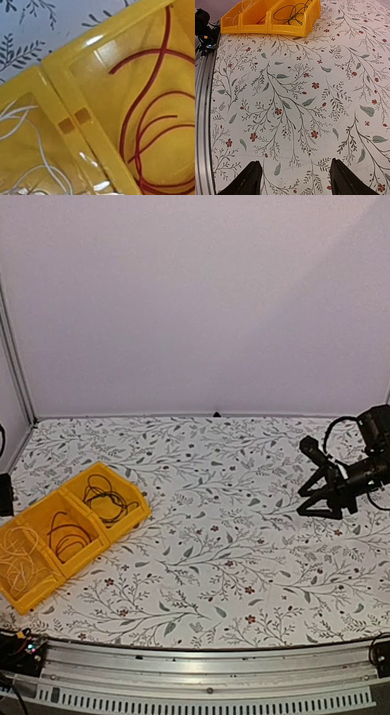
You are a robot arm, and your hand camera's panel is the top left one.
**Question:** If you stretched a string from the surface at (86, 35) straight to the surface at (158, 86), how long would it be? I need it in centimetres.
**Answer:** roughly 10.3 centimeters

**Question:** The surface at (172, 181) and the surface at (104, 155): which one is nearer to the camera?
**Answer:** the surface at (104, 155)

**Question:** Tell me the distance between the surface at (95, 48) and the surface at (67, 88). I need it in centimetres.
**Answer:** roughly 2.5 centimeters

**Question:** Checking: how far is the surface at (158, 86) from my camera right now? I need it in centimetres.
**Answer:** roughly 24.3 centimeters

